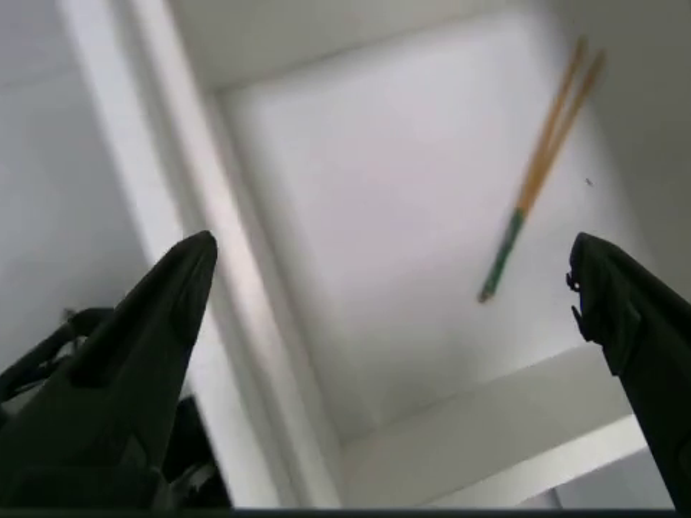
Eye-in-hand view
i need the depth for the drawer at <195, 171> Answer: Approximately 21.9cm.
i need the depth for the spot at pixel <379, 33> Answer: Approximately 36.0cm.
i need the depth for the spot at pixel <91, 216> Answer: Approximately 71.5cm.
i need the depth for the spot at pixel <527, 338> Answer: Approximately 35.7cm.
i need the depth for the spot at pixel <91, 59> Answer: Approximately 19.0cm.
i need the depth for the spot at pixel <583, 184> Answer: Approximately 36.2cm.
